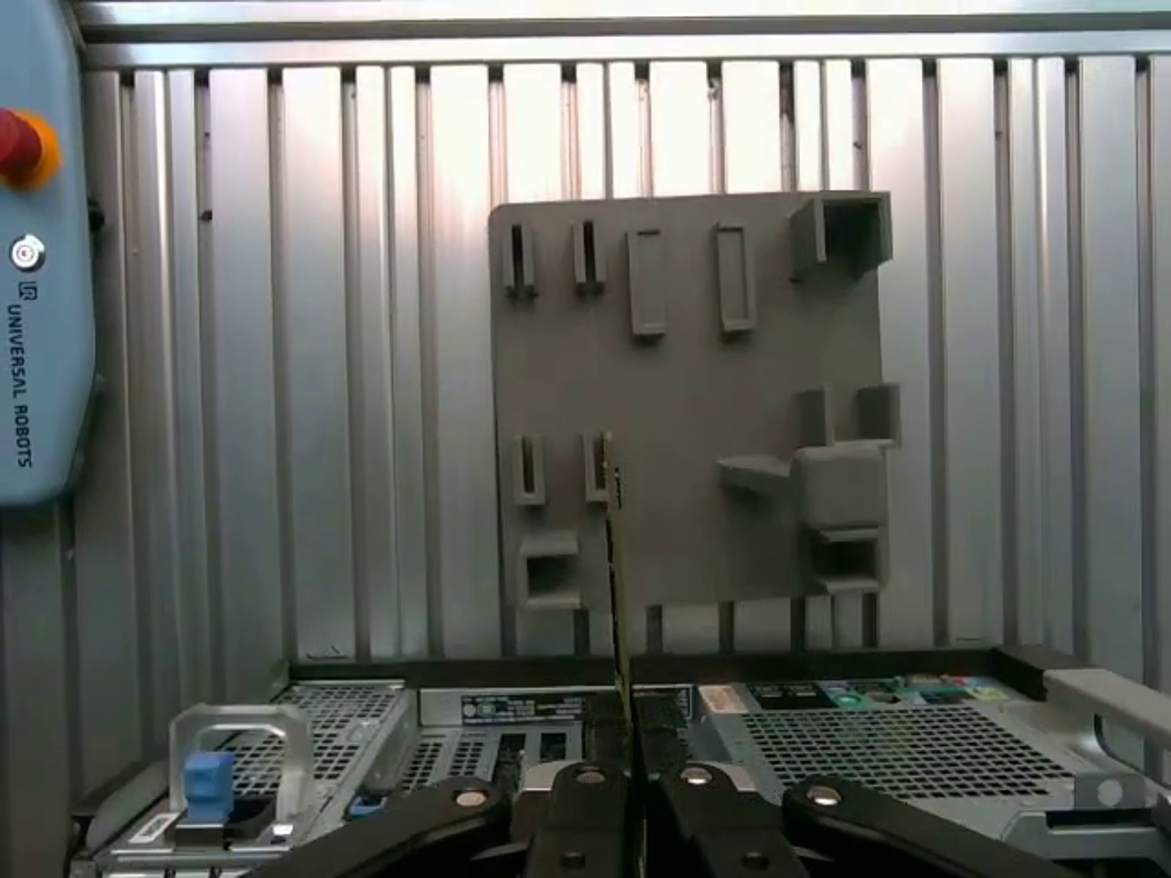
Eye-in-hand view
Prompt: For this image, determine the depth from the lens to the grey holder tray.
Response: Close to 38.5 centimetres.

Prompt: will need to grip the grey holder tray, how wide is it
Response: Probably around 20.1 centimetres.

